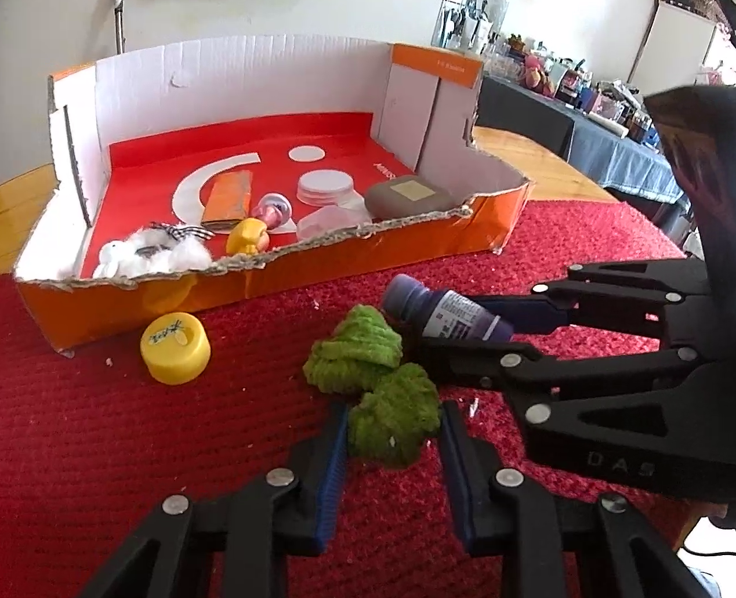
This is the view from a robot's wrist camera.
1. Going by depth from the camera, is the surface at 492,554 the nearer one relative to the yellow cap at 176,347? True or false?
True
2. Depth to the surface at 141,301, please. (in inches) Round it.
Approximately 5 inches
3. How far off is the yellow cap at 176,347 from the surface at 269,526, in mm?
Approximately 89 millimetres
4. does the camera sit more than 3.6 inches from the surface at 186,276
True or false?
True
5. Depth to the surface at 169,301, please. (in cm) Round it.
Approximately 13 centimetres
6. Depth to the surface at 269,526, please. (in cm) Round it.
Approximately 6 centimetres
